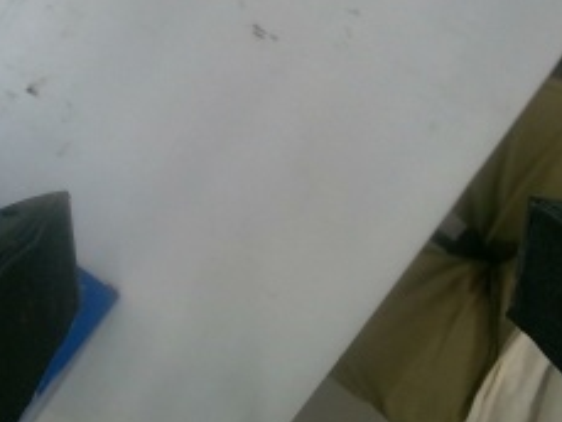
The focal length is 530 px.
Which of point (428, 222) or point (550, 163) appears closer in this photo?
point (428, 222)

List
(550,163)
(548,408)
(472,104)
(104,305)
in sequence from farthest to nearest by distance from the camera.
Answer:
(550,163), (548,408), (472,104), (104,305)

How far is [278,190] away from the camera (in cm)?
33.6

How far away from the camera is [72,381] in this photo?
0.343m

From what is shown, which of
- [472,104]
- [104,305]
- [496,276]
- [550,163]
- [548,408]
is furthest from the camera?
[496,276]

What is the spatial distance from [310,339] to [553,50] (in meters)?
0.237

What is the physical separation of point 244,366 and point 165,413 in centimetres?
6.0

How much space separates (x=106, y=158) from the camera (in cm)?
32.5

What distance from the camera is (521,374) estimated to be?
0.458 metres

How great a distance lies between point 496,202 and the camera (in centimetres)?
50.9

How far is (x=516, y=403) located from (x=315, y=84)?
12.54 inches

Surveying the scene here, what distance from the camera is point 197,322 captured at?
0.344 meters

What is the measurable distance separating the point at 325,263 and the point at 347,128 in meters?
0.086

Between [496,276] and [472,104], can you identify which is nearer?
[472,104]

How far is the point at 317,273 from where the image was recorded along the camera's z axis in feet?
1.134

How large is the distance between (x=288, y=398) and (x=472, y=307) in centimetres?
22.6

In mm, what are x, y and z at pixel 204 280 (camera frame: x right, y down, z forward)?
(-49, 44, 341)

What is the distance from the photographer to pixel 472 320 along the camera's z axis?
1.621ft

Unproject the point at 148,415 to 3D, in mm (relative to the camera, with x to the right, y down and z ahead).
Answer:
(-87, 134, 350)

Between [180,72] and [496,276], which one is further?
[496,276]

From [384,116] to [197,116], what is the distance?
116 mm

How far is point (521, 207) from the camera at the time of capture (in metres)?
0.501

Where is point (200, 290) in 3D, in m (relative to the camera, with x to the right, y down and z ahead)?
(-0.052, 0.051, 0.341)
